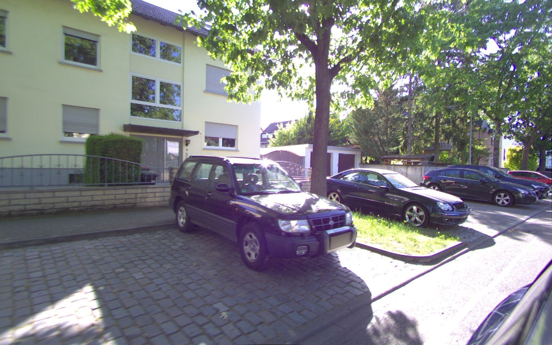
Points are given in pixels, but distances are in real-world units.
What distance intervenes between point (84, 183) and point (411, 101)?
2163cm

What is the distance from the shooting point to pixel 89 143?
810 cm

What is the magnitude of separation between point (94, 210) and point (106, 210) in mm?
259

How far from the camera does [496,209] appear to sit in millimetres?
10434

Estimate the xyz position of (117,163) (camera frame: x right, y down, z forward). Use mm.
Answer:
(-4156, -144, 7642)

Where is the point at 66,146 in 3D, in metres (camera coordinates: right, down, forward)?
(-7.74, -0.83, 10.74)

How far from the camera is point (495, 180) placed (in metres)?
12.2

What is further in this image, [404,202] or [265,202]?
[404,202]

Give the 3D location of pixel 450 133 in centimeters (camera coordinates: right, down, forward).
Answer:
(1355, -259, 2169)

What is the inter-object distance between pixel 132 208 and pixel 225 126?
8204mm

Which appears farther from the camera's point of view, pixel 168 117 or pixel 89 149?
pixel 168 117

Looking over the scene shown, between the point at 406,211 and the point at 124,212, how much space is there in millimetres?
7260

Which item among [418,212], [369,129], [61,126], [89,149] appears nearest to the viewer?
[418,212]

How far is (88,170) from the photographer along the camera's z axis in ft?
26.9

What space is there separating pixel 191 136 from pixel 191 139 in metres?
0.17

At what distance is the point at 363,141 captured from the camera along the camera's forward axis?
71.4 ft

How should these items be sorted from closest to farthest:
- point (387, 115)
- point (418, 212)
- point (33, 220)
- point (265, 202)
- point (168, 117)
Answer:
point (265, 202) < point (33, 220) < point (418, 212) < point (168, 117) < point (387, 115)

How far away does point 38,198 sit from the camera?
21.1 ft

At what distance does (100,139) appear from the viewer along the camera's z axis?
7.52 m

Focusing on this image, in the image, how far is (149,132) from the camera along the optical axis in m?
12.6

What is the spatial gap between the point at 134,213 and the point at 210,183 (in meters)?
2.90

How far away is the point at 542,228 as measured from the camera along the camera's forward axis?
753cm

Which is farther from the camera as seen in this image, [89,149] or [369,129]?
[369,129]
